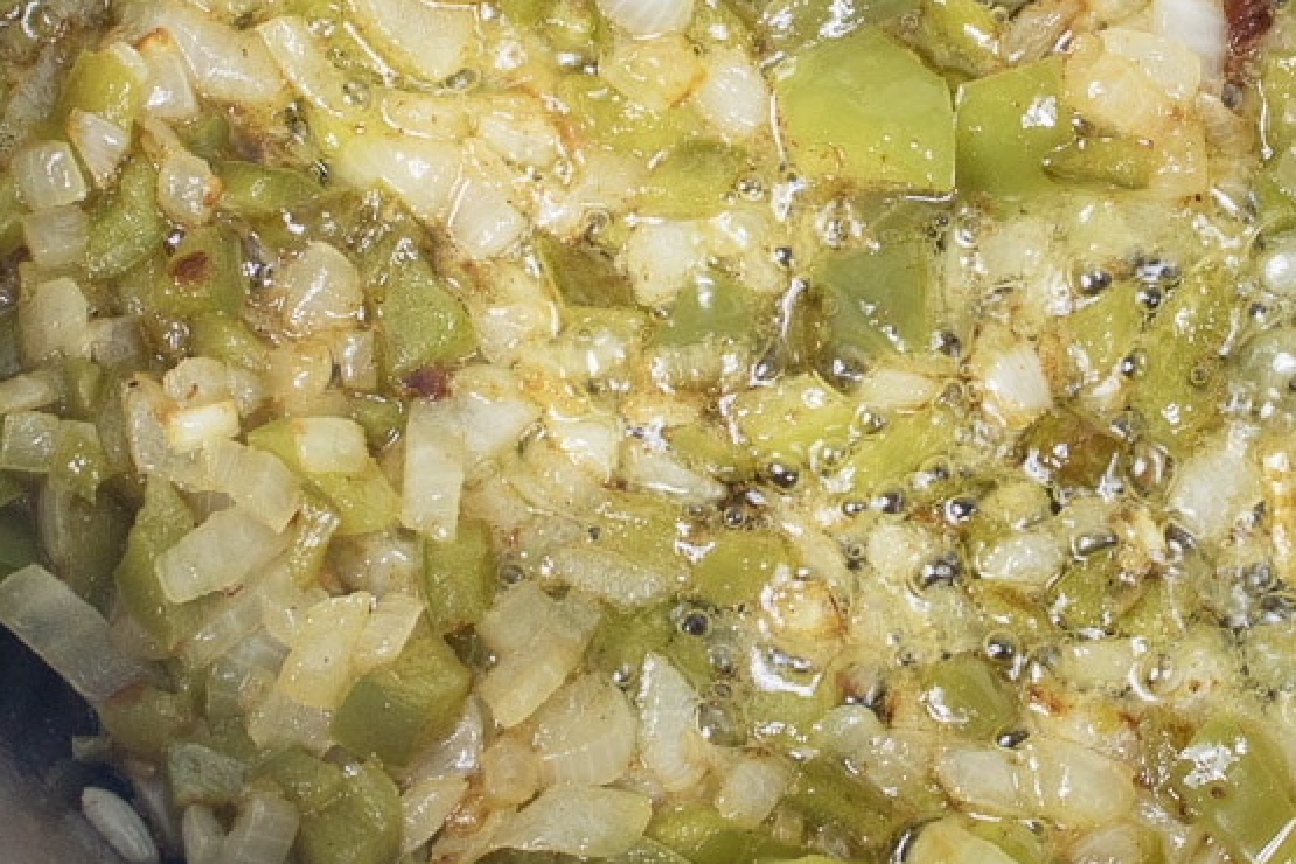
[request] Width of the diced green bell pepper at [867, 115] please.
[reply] around 1.6 cm
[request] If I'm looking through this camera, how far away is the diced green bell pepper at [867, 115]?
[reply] around 31.0 cm
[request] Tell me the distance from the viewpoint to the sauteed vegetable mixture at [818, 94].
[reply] around 31.2 cm
